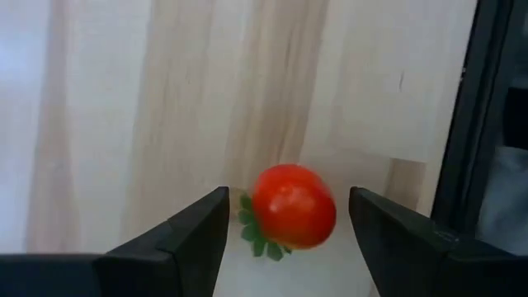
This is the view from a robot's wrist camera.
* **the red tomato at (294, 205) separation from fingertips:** 1.7 centimeters
